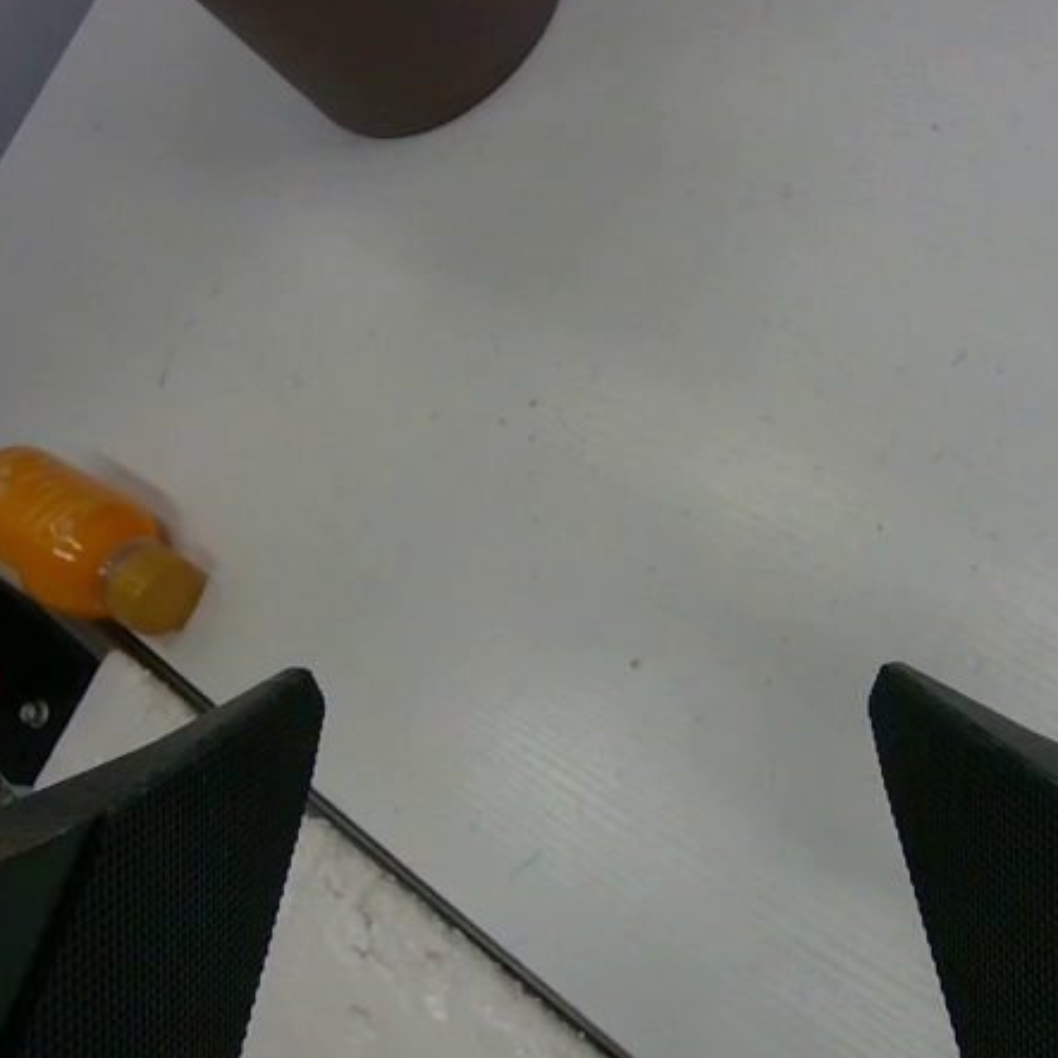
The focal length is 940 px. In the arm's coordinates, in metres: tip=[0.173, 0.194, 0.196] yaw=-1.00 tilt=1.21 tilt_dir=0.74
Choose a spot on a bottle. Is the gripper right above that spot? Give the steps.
Bottle: at (51, 529)
Spot straight below the gripper: (829, 761)
Offset right in the image ≈ -0.326 m
Offset up in the image ≈ 0.108 m
Image right, in the arm's axes = (cos(yaw), sin(yaw)) = (cos(-1.00), sin(-1.00)) = (0.540, -0.841)
Image up, in the arm's axes = (-sin(yaw), cos(yaw)) = (0.841, 0.540)
Move = offset right × image right + offset up × image up = -0.326 × (0.540, -0.841) + 0.108 × (0.841, 0.540) = (-0.085, 0.332) m
Target = tip + move = (0.173, 0.194) + (-0.085, 0.332) = (0.088, 0.526) m
Distance to move = √((-0.085)² + 0.332²) = 0.343 m
Lined up (within 0.02 m)? 0.343 ≥ 0.02, so no
